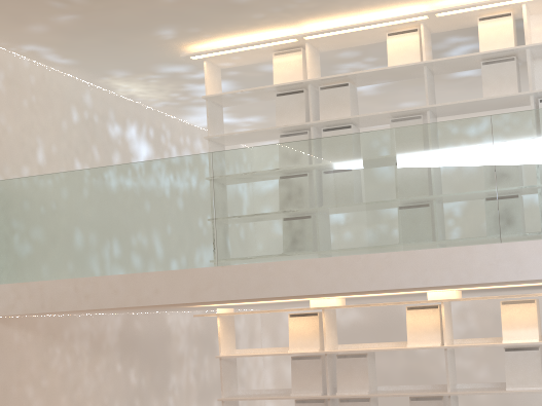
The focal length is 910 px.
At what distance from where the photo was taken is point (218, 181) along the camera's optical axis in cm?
602

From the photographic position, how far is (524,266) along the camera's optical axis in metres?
5.15

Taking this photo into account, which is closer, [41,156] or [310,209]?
[310,209]

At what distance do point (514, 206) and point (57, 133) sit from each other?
158 inches

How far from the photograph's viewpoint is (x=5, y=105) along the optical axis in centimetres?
704

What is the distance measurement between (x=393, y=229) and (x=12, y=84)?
11.0 ft

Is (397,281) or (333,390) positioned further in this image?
(333,390)

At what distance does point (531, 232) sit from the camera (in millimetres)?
5260

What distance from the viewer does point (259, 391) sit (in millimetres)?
7270

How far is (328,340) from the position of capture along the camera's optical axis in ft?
22.5

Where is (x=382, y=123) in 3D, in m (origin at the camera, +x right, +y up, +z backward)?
(0.86, 0.61, -7.09)

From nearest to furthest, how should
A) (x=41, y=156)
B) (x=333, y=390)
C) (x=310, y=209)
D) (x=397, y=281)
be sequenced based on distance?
(x=397, y=281), (x=310, y=209), (x=333, y=390), (x=41, y=156)

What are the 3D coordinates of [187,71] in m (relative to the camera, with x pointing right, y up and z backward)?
(-0.73, 1.15, -8.02)

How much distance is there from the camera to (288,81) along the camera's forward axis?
23.5 feet

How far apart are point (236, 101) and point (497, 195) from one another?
2775mm

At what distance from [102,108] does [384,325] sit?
14.6ft

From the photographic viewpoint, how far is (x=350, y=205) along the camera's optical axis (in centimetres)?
567

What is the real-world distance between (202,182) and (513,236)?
2045mm

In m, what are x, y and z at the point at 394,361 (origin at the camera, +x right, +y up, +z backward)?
(1.46, -1.88, -10.75)

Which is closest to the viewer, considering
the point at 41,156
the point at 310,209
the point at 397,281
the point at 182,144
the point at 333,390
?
the point at 397,281

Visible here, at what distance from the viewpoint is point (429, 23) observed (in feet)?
22.3

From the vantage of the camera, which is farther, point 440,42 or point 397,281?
point 440,42

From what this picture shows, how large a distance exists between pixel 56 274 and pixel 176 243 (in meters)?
0.97
